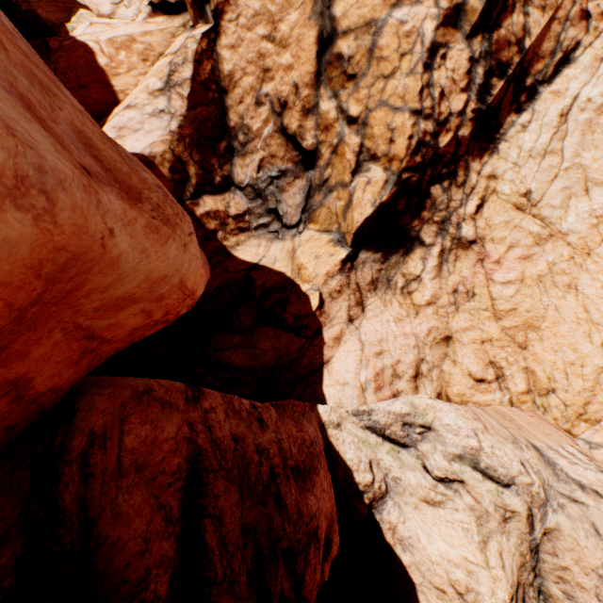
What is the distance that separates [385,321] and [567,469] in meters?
7.29

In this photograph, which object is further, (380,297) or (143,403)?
(380,297)

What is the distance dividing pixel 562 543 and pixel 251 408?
917 centimetres

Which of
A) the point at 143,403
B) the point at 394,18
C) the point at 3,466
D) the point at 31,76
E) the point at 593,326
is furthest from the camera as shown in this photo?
the point at 593,326

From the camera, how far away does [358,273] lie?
13828 mm

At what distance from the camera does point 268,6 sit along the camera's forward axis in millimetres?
13000

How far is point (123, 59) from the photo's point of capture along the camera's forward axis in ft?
52.2

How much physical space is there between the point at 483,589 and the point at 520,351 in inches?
339

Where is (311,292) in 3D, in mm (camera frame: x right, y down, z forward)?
(417, -377, 12703)

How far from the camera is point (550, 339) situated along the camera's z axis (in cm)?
1276

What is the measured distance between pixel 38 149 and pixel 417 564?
12376 millimetres

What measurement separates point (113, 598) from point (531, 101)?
2005 centimetres

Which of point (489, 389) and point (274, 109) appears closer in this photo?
point (489, 389)

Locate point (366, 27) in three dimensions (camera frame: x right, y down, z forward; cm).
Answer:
(251, -1048, 1155)

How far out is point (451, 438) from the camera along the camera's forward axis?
30.7 feet

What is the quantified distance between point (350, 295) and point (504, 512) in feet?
28.5

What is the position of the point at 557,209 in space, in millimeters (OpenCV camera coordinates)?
(11315, -4063, 13336)

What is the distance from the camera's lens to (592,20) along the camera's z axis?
40.5 ft

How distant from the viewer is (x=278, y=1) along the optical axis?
41.9ft

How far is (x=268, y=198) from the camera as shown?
622 inches

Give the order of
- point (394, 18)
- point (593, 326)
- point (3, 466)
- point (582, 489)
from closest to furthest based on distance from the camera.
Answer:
point (3, 466) → point (582, 489) → point (394, 18) → point (593, 326)

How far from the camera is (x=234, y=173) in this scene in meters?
15.6

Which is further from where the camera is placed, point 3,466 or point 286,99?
point 286,99
